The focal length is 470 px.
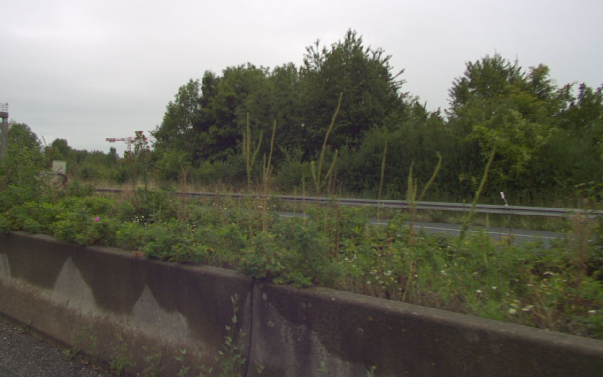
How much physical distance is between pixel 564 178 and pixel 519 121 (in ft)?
9.72

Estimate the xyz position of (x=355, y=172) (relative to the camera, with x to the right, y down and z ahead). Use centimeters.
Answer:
(282, -88, 2591)

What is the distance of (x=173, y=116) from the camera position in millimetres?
45481

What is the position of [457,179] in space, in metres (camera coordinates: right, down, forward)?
(7.21, -0.48, 23.25)

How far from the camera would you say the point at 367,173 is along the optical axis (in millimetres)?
25458

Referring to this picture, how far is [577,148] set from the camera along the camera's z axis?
21.2 metres

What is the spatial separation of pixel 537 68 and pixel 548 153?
8.73 m

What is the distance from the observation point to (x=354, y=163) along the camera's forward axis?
25.6 metres

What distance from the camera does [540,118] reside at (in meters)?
26.5

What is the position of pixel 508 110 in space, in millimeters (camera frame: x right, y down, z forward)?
(9244, -3493, 22524)

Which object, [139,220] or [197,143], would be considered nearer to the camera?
[139,220]

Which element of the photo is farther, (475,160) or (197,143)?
(197,143)

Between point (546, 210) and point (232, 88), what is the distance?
30448 millimetres

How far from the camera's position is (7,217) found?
16.7 feet

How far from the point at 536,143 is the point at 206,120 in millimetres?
28642

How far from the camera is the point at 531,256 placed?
410 inches

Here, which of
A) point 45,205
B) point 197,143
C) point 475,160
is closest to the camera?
point 45,205

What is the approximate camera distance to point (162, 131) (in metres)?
52.3

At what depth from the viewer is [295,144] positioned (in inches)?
1379

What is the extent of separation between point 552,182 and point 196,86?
111ft

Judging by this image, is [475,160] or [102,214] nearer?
[102,214]

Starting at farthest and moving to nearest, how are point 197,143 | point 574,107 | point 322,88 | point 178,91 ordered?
point 178,91 → point 197,143 → point 322,88 → point 574,107

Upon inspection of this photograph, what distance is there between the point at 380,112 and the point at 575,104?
10.6 metres
